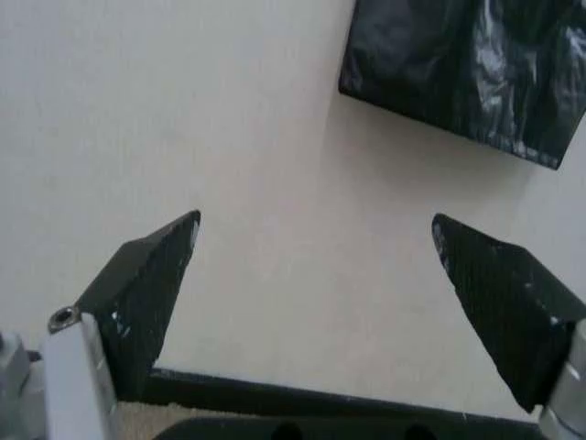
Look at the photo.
Tell me how far it is between the point at (227,73) and the point at (327,300). (in cm) A rough figure will do.
26
In this image, which is closer: the point at (327,300) or the point at (377,88)?
point at (377,88)
What is the Euclidean distance between the point at (378,247) and the point at (410,41)? (in cm) A rough figure will do.
20
the depth at the point at (410,41)? (in cm) A rough figure will do.
28
Give the depth of the point at (378,247) relative to the camera. (in cm) A rough figure will do.
41
Tell me the distance between the point at (355,126) and the point at (377,88). (in cm) A rough figure will do.
6
Looking at this photo, what's the depth of the point at (188,195)? (in cm) A rough figure will do.
36
